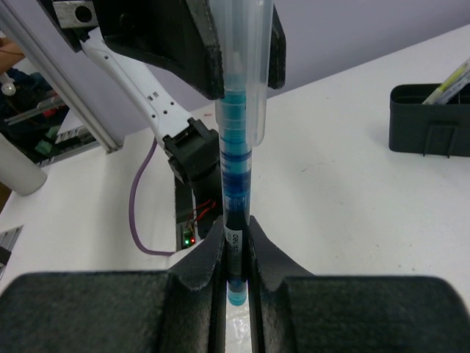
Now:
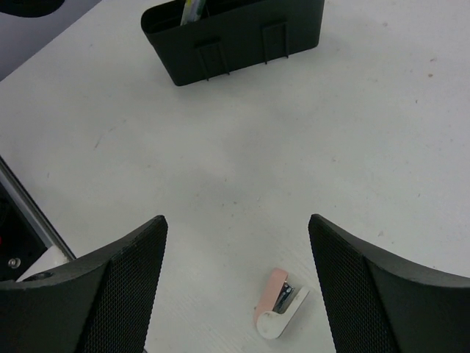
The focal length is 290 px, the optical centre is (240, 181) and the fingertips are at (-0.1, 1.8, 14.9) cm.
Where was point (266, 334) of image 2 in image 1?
out of view
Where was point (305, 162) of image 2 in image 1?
out of view
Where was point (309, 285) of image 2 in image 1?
out of view
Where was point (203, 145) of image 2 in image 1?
[397, 207]
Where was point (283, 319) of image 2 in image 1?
out of view
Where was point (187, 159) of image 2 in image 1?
[378, 212]
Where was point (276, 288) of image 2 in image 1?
out of view
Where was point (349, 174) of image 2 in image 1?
out of view
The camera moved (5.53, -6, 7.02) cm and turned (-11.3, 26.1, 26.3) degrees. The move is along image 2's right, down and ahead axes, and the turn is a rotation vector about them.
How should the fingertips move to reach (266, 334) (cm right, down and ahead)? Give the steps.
Match in image 1: out of view, so can't triangulate
Estimated depth ≈ 27.8 cm
Right of the camera ≈ 2.5 cm
Down from the camera ≈ 14.9 cm
Offset = (right, down, depth) - fingertips = (2.5, 14.9, 27.8) - (-0.1, 1.8, 14.9) = (2.6, 13.1, 12.9) cm
Is that point where the fingertips would close? no
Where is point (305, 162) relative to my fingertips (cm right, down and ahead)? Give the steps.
Match in image 1: out of view, so can't triangulate
Estimated depth ≈ 36.6 cm
Right of the camera = (x - centre x) · depth / focal length = (305 - 240) · 36.6 / 290 = 8.2 cm
Down from the camera = (y - centre y) · depth / focal length = (162 - 181) · 36.6 / 290 = -2.4 cm
Offset = (right, down, depth) - fingertips = (8.2, -2.4, 36.6) - (-0.1, 1.8, 14.9) = (8.3, -4.2, 21.7) cm
Is that point where the fingertips would close? no
